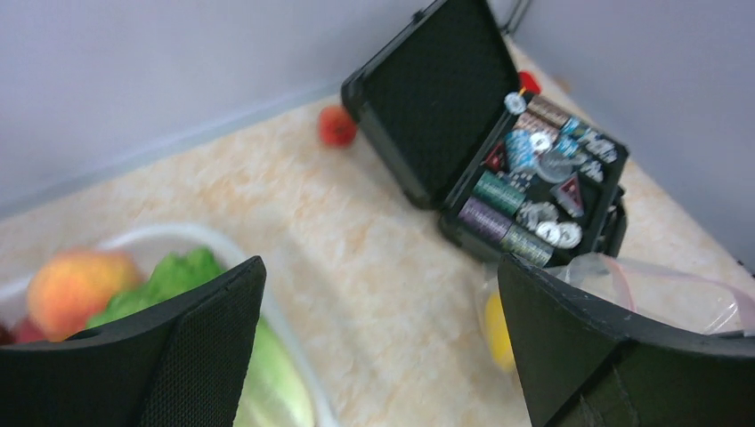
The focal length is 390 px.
- Should a hand pushing the orange-pink peach toward the gripper rest on its left side, camera's view?
= yes
- Which direction, left or right as seen in the image, should the orange-pink peach be nudged to get it closer to the yellow fruit at (496, 333)?
= right
- If this image were rotated 180 degrees, which side of the gripper would the yellow fruit at (496, 333) be on, right or left?
= left
- Is it false that the orange-pink peach is closer to the camera than the yellow fruit at (496, 333)?
= no
